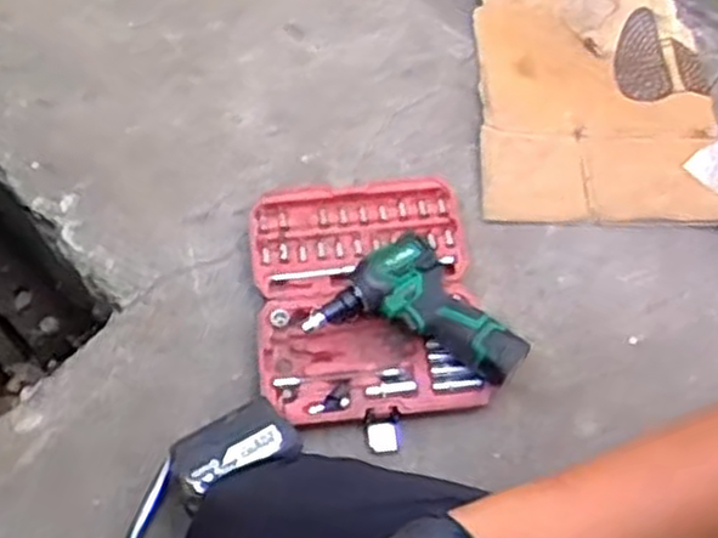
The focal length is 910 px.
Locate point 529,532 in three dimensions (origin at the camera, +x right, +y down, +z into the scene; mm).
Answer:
(80, 124, 424)

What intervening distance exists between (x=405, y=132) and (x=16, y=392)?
674 mm

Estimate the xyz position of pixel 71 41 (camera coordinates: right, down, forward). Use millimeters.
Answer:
(-414, -327, 1326)

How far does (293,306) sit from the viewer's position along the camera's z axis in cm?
103.3

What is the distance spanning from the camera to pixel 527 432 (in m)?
0.995

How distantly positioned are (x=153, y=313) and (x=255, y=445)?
0.851 feet

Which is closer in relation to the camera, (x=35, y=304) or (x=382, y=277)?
(x=382, y=277)

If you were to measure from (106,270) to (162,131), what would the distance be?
228 mm

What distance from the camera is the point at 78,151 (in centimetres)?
120.3

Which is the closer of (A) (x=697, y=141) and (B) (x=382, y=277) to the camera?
(B) (x=382, y=277)

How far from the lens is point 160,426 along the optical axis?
38.26 inches

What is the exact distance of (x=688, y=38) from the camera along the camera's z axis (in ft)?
4.443

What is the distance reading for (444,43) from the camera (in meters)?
1.334

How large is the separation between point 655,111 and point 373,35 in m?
0.412

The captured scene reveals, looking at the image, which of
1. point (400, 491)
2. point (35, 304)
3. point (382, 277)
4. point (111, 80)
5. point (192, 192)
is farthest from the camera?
point (35, 304)

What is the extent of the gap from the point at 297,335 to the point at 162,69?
49.8 centimetres

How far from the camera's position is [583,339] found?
1.057 metres

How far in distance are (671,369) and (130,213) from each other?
26.82 inches

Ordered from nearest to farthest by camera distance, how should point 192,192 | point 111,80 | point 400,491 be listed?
point 400,491 < point 192,192 < point 111,80

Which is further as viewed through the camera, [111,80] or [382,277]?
[111,80]

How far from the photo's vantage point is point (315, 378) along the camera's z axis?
3.246 ft

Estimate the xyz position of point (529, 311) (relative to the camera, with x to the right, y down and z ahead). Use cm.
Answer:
(20.0, 5.0, 106.6)

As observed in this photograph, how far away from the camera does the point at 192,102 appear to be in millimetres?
1229
